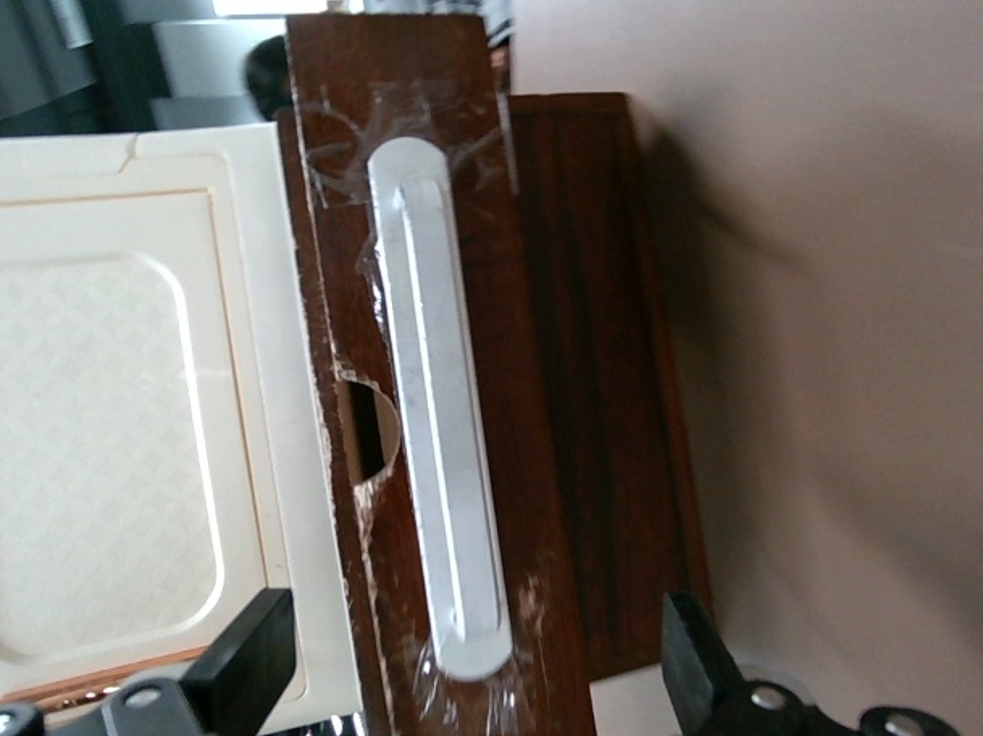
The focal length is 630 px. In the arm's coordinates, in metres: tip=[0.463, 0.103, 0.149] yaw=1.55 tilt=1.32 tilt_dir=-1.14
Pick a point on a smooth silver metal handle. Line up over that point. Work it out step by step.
Smooth silver metal handle: pixel (417, 247)
Spot straight below the gripper: (963, 448)
Error right in the image ≈ -0.109 m
Error up in the image ≈ 0.044 m
Image right, in the arm's axes = (cos(yaw), sin(yaw)) = (cos(1.55), sin(1.55)) = (0.021, 1.000)
Image up, in the arm's axes = (-sin(yaw), cos(yaw)) = (-1.000, 0.021)
Move = error right * image right + error up * image up = -0.109 * (0.021, 1.000) + 0.044 * (-1.000, 0.021) = (-0.046, -0.108) m
Goal = tip + move = (0.463, 0.103) + (-0.046, -0.108) = (0.417, -0.005) m
Distance to move = sqrt((-0.046)^2 + (-0.108)^2) = 0.117 m
Already lined up (within 0.02 m)? 0.117 >= 0.02, so no
